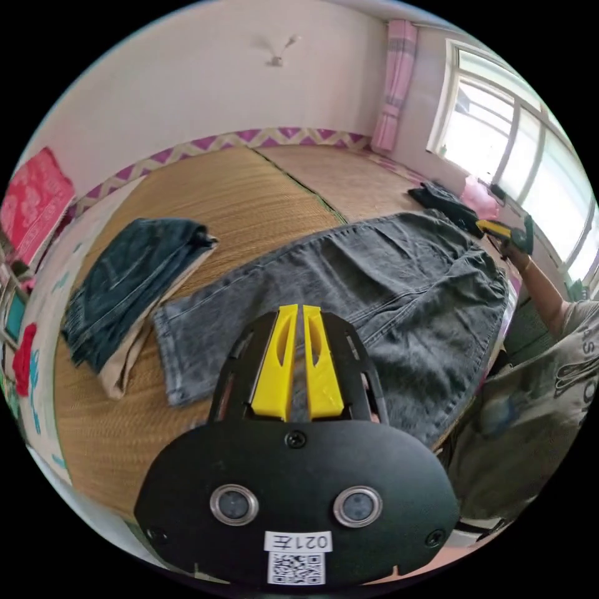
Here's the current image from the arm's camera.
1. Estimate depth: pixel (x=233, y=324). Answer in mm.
332 mm.
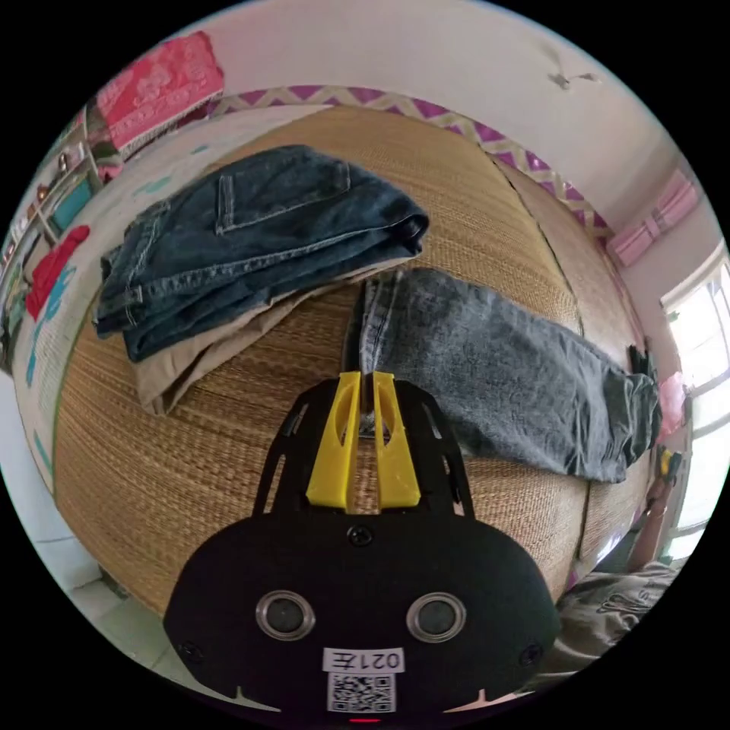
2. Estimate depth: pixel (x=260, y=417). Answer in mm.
212 mm.
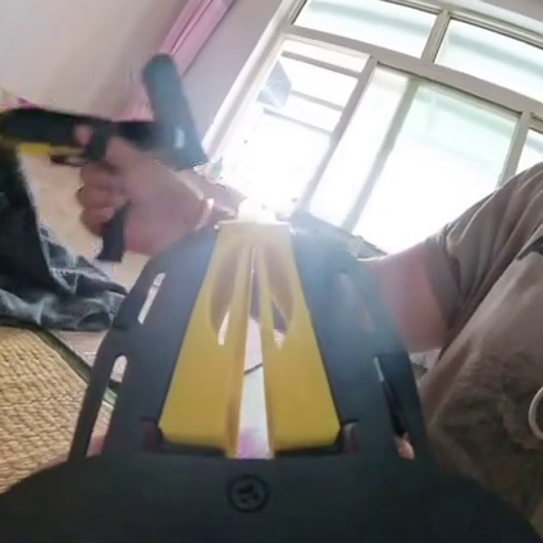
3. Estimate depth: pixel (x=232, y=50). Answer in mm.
2477 mm.
